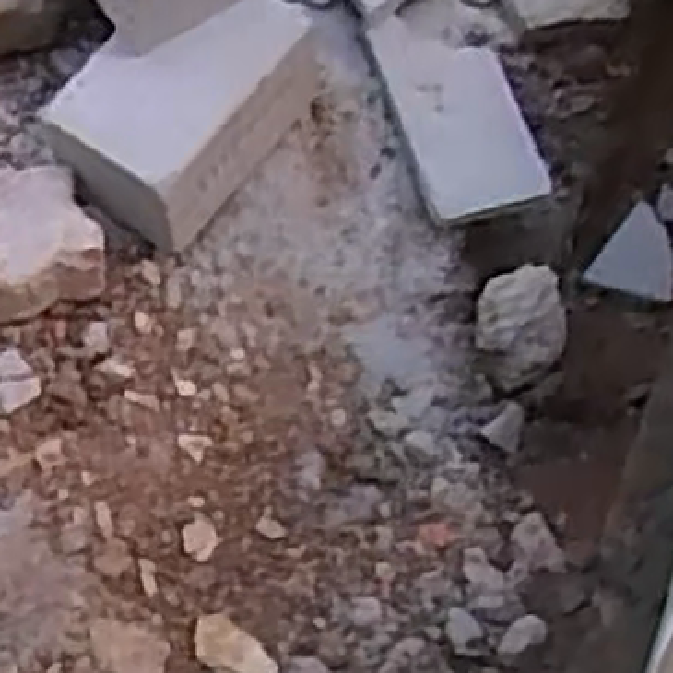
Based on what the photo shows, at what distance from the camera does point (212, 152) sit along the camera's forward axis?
1207 mm

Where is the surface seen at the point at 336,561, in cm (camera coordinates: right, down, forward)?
(0.0, 18.6, 117.3)

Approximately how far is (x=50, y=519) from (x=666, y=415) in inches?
21.26

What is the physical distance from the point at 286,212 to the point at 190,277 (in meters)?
0.111

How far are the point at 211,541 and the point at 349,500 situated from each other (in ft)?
0.412

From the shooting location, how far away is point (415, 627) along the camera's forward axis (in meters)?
1.148

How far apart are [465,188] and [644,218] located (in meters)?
0.275

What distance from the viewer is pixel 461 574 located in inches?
47.45

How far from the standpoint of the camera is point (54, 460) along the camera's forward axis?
3.812ft

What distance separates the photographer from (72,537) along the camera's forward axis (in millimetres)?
1131

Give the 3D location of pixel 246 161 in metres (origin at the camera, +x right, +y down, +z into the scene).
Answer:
(-0.081, -0.154, 1.291)

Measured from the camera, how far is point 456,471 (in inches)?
49.24

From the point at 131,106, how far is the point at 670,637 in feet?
2.243

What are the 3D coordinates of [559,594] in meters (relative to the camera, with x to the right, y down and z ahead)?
(0.186, 0.216, 1.192)

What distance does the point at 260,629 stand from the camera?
3.710 feet

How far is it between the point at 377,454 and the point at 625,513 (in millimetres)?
217

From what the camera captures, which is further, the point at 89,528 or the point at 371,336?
the point at 371,336

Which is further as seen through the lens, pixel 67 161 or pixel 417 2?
pixel 417 2

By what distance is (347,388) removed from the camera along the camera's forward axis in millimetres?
1236

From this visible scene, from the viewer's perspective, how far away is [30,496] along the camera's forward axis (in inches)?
44.75
